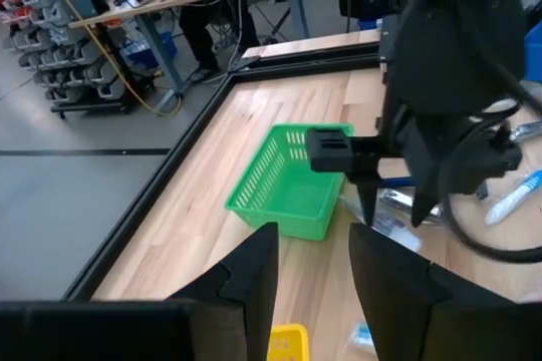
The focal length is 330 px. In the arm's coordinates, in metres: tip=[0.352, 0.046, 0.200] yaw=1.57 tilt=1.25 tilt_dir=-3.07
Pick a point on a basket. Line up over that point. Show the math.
Basket: at (284, 195)
Going straight down, the gripper lands: below the image
Gap right in the image ≈ -0.056 m
Gap up in the image ≈ 0.246 m
Image right, in the arm's axes = (cos(yaw), sin(yaw)) = (cos(1.57), sin(1.57)) = (0.001, 1.000)
Image up, in the arm's axes = (-sin(yaw), cos(yaw)) = (-1.000, 0.001)
Move = gap right * image right + gap up * image up = -0.056 * (0.001, 1.000) + 0.246 * (-1.000, 0.001) = (-0.246, -0.056) m
Target = tip + move = (0.352, 0.046) + (-0.246, -0.056) = (0.106, -0.010) m
Length of the move = sqrt((-0.246)^2 + (-0.056)^2) = 0.252 m
Already lined up (within 0.02 m)? 0.252 >= 0.02, so no
